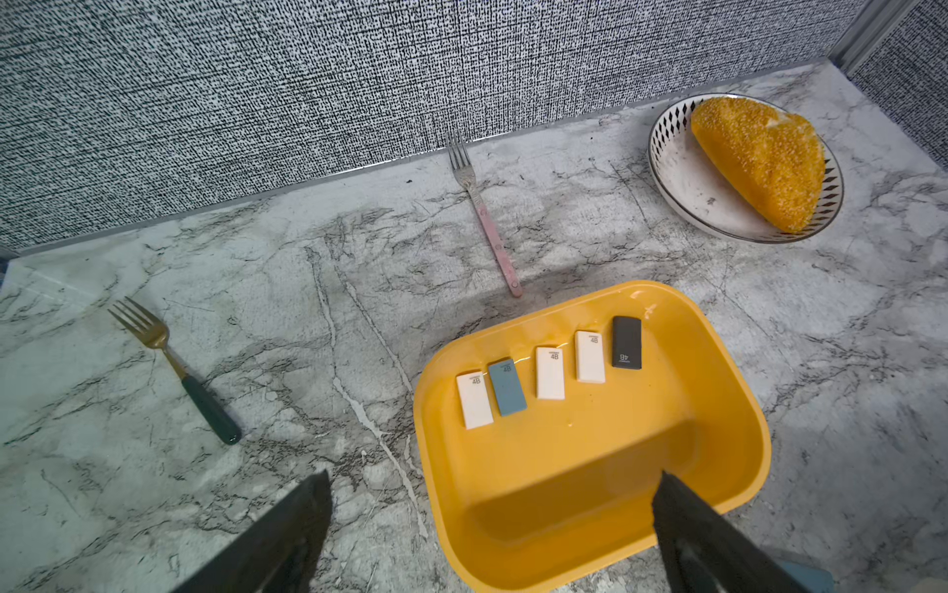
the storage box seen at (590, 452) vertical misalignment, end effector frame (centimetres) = 14.9 down
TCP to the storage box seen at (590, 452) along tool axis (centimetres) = 13.8
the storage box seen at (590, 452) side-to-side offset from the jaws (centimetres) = 9.1 to the right
